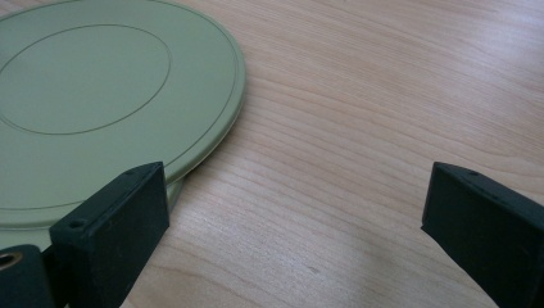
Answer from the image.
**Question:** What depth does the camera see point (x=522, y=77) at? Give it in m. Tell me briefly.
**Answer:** Looking through the camera, point (x=522, y=77) is about 0.175 m away.

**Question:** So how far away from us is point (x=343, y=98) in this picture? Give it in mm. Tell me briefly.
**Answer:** The distance between the lens and point (x=343, y=98) is 157 mm.

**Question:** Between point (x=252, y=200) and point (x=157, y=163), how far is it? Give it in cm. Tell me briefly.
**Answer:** Point (x=157, y=163) and point (x=252, y=200) sit about 5.2 cm from each other.

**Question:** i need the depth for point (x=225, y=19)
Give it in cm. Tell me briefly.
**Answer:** Point (x=225, y=19) lies at roughly 19.6 cm from the camera.

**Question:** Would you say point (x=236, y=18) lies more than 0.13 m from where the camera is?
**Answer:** yes

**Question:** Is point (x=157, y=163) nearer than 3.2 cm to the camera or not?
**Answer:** no

